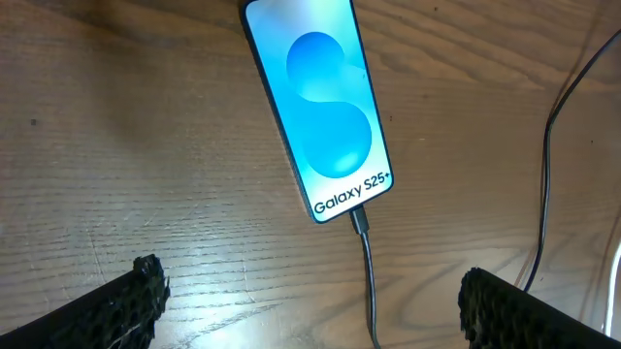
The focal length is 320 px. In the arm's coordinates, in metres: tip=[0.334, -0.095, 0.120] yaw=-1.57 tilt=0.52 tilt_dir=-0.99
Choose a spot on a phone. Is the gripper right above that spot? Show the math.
Phone: pixel (303, 33)
Spot straight below the gripper: (227, 192)
Error right in the picture ≈ 0.049 m
Error up in the picture ≈ 0.103 m
Picture right, in the arm's axes = (cos(yaw), sin(yaw)) = (cos(-1.57), sin(-1.57)) = (0.001, -1.000)
Picture up, in the arm's axes = (-sin(yaw), cos(yaw)) = (1.000, 0.001)
Move = error right × picture right + error up × picture up = 0.049 × (0.001, -1.000) + 0.103 × (1.000, 0.001) = (0.103, -0.049) m
New position = tip + move = (0.334, -0.095) + (0.103, -0.049) = (0.437, -0.144) m
Distance to move = √(0.103² + (-0.049)²) = 0.114 m
Lined up (within 0.02 m)? 0.114 ≥ 0.02, so no
